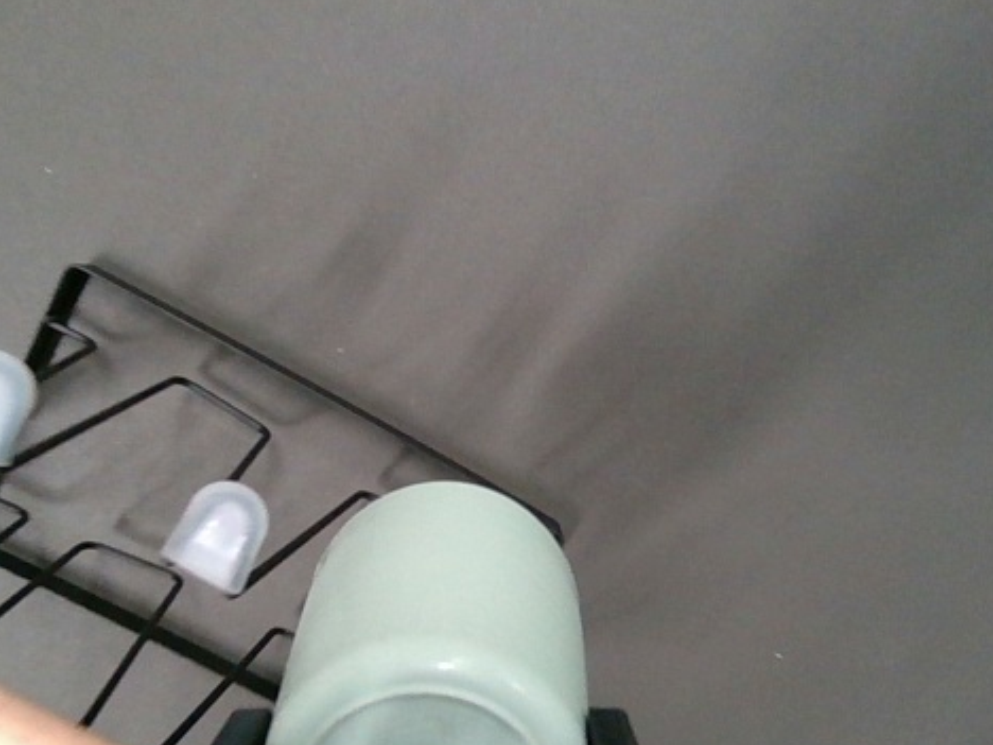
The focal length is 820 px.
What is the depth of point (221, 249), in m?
0.327
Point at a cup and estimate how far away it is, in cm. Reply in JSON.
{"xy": [440, 699], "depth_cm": 12.8}
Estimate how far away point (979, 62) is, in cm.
32.2
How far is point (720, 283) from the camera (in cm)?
33.7
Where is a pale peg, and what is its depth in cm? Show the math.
Pixel: (219, 533)
Endpoints: (197, 579), (244, 484)
Size in pixels = sqrt((244 - 197)^2 + (579 - 484)^2) = 106 px
True size: about 2.6 cm
Distance = focal length * true size / size in pixels = 820 * 2.6 / 106 = 20.1 cm
